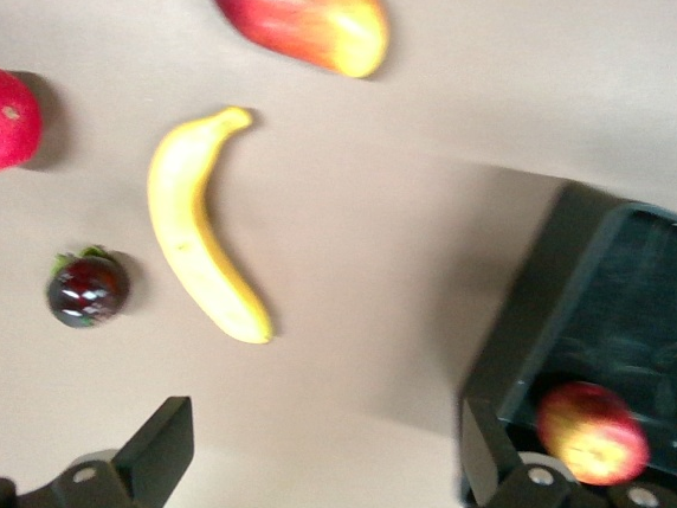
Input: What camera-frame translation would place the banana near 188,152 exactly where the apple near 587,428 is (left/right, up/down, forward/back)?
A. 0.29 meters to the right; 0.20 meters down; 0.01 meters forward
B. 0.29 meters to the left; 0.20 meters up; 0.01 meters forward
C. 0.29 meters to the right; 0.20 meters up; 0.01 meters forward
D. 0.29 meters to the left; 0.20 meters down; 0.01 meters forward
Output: A
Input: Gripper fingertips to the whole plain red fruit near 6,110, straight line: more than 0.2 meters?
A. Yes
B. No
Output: A
